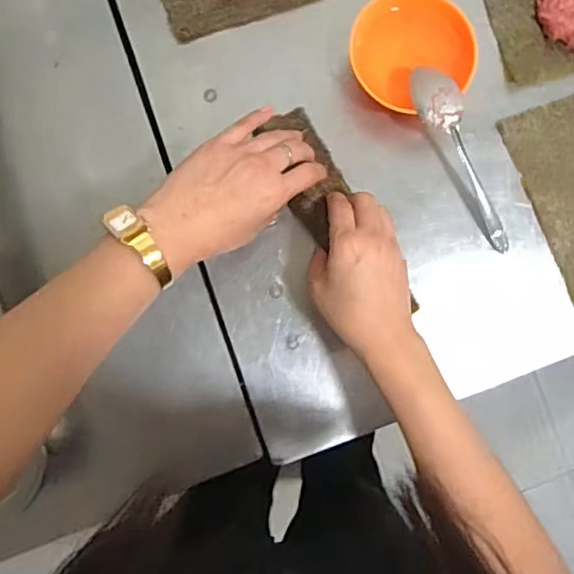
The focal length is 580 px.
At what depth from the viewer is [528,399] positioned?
1270mm

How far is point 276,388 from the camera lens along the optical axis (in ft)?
1.619

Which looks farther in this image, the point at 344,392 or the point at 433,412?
the point at 344,392

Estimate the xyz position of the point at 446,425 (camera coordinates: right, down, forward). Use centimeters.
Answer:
(10.8, 9.2, 38.2)

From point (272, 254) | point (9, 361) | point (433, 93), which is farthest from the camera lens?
point (272, 254)

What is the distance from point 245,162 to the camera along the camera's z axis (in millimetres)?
403

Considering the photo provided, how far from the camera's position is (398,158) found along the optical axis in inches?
19.58

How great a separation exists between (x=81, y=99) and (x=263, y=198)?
21.4 cm

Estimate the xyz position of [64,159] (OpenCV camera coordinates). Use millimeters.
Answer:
(-185, -109, 509)

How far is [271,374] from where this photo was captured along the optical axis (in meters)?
0.493

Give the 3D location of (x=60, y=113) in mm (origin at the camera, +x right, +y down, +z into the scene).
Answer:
(-189, -148, 508)

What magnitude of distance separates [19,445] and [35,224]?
0.251 metres

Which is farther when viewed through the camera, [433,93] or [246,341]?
[246,341]

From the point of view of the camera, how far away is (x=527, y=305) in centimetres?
48.9

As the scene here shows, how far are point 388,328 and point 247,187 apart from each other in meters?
0.139

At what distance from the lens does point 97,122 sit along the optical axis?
0.506 m

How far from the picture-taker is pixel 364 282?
1.338ft

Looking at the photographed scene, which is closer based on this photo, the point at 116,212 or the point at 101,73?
the point at 116,212

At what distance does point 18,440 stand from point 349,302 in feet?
0.688

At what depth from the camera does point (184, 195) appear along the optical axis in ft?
1.259

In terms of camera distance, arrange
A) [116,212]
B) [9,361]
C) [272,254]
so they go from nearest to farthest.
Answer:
[9,361], [116,212], [272,254]

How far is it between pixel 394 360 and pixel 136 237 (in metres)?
0.186

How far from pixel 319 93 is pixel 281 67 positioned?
0.040 m
